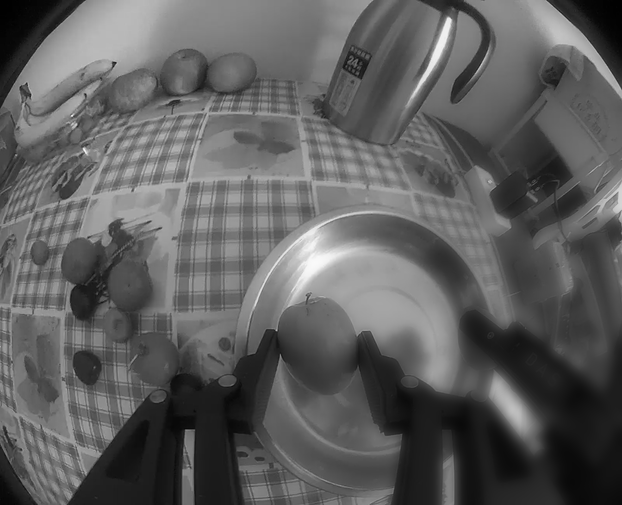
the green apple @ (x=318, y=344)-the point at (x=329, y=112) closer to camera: the green apple @ (x=318, y=344)
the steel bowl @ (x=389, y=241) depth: 0.209 m
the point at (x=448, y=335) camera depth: 0.202 m
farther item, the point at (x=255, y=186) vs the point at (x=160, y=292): the point at (x=255, y=186)
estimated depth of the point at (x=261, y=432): 0.113 m
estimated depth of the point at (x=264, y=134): 0.234 m
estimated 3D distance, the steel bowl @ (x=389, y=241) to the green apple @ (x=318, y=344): 0.140 m
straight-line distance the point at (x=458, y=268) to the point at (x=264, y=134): 0.252 m
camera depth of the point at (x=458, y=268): 0.204 m
